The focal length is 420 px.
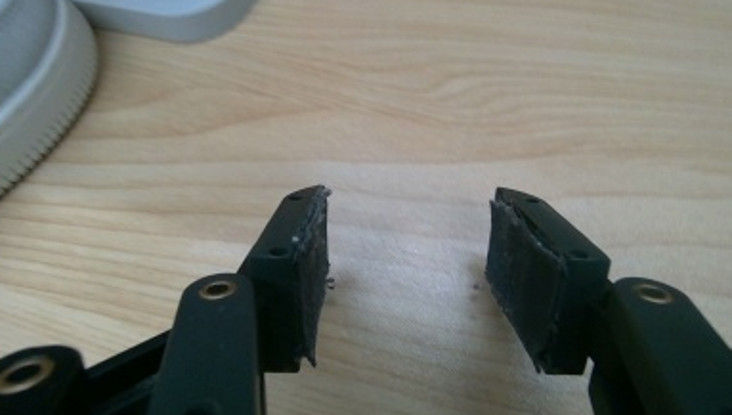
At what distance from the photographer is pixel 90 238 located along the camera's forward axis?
0.126 meters

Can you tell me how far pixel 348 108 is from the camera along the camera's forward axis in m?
0.145

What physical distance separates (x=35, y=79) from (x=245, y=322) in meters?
0.131

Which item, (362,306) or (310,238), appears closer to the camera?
(310,238)

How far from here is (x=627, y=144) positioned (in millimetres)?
129

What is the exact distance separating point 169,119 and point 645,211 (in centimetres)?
15.7

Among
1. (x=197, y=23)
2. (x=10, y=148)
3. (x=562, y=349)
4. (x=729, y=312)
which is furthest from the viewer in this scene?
(x=197, y=23)

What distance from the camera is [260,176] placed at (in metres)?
0.133

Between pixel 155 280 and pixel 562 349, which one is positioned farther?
pixel 155 280

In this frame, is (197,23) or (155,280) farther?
(197,23)

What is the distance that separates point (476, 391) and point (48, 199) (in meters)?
0.141

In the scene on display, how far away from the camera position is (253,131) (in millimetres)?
143

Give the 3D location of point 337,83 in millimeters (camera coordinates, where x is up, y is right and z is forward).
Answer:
(45, -10, 152)

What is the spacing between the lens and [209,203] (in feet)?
0.424

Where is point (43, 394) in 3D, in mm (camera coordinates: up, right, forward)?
(-22, -38, 49)

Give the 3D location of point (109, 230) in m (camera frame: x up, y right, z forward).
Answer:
(-0.007, -0.078, 0.127)

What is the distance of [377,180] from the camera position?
0.129 m

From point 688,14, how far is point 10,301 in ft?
0.823

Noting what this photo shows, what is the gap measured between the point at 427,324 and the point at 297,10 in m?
0.140

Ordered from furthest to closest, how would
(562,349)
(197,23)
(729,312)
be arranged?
(197,23), (729,312), (562,349)

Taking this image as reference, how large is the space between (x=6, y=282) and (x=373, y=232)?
10.6 centimetres

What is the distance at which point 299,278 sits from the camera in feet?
0.232

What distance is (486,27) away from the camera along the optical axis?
16.2cm
